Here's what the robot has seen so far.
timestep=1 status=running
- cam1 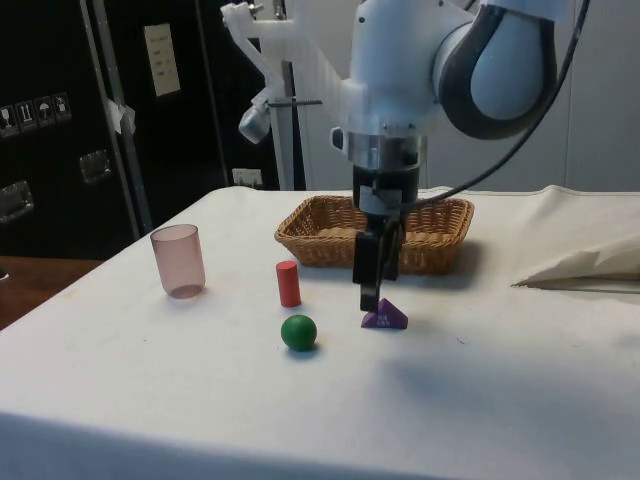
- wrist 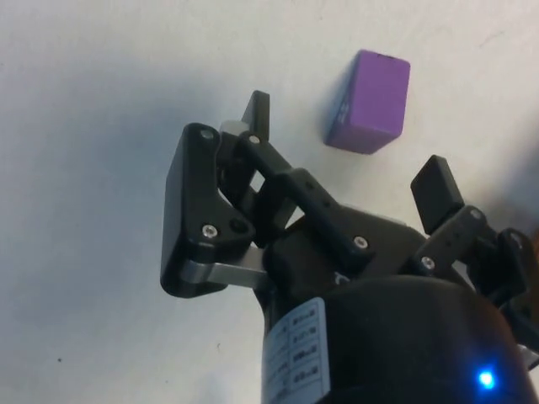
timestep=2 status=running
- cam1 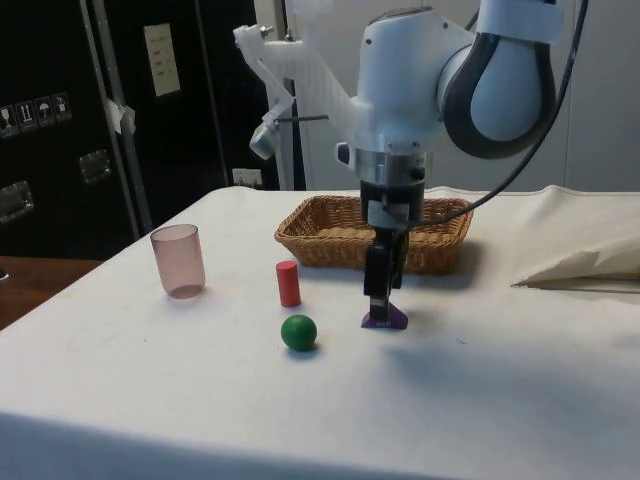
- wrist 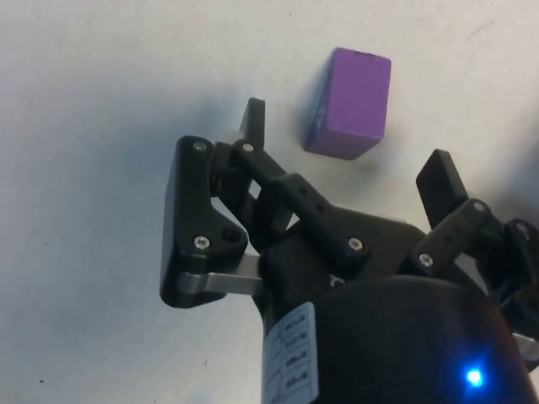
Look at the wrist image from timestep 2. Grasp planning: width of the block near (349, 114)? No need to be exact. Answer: I'd say 34 mm.
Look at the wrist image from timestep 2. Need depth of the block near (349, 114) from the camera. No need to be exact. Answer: Depth: 244 mm.
